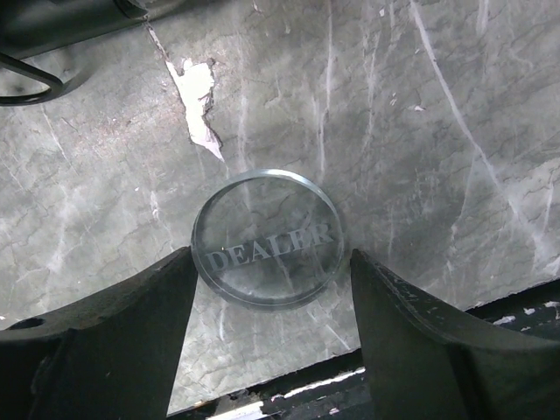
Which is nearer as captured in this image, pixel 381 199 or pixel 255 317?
pixel 381 199

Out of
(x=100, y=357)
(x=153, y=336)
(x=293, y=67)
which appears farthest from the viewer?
(x=293, y=67)

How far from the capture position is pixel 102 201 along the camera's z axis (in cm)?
14.7

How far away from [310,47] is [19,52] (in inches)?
3.33

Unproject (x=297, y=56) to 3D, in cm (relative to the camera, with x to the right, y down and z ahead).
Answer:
(0.6, -5.1, 12.5)

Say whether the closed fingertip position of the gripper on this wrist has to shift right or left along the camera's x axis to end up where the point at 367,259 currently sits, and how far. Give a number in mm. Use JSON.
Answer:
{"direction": "right", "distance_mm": 33}

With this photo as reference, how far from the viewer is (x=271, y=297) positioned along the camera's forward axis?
6.19 inches

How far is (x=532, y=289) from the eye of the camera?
156 mm

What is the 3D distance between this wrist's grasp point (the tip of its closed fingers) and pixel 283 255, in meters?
0.004

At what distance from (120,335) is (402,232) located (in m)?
0.11

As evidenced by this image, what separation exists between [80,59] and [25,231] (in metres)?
0.07

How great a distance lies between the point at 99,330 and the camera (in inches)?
2.86

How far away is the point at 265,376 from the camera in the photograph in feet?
0.58

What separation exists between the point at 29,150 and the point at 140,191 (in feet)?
0.14

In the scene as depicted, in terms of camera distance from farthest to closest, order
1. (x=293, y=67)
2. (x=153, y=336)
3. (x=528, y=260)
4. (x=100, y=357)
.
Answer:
(x=528, y=260) > (x=293, y=67) > (x=153, y=336) > (x=100, y=357)

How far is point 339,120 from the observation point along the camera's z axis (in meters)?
0.13

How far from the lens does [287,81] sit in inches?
5.03

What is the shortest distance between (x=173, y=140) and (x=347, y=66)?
0.216 feet

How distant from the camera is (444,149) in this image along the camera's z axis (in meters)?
0.13

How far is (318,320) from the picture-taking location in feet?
0.54

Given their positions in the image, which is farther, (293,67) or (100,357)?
(293,67)

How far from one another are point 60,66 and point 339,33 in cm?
9.4

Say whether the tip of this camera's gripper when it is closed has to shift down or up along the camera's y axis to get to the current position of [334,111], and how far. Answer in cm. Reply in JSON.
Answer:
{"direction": "up", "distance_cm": 5.2}

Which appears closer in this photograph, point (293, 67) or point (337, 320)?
point (293, 67)

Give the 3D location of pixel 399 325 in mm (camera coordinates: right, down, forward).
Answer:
(28, 27, 86)

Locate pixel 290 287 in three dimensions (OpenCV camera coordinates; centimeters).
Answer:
(0.5, 3.2, 15.5)

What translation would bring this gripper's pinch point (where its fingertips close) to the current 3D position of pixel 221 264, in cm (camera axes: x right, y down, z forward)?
(-2.1, 0.4, 0.3)
